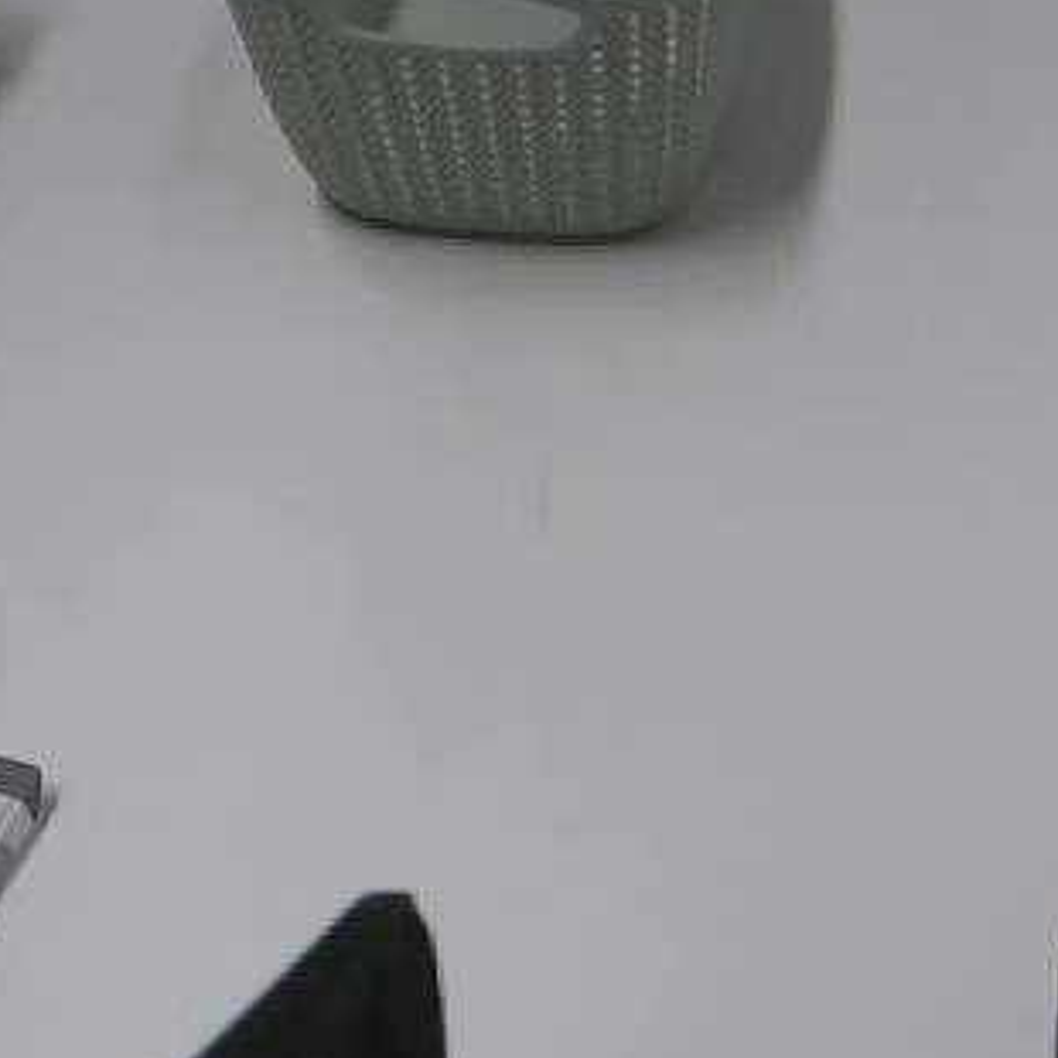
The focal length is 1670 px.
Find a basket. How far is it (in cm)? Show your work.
Pixel: (472, 66)
Opposite edges: (257, 69), (732, 69)
Apparent size = 732 − 257 = 475 px
Actual size ≈ 13.5 cm
Distance from the camera = focal length × actual size ÷ apparent size = 1670 × 13.5 ÷ 475 = 47.5 cm
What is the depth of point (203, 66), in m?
0.564
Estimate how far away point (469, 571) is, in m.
0.434
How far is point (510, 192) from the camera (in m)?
0.496
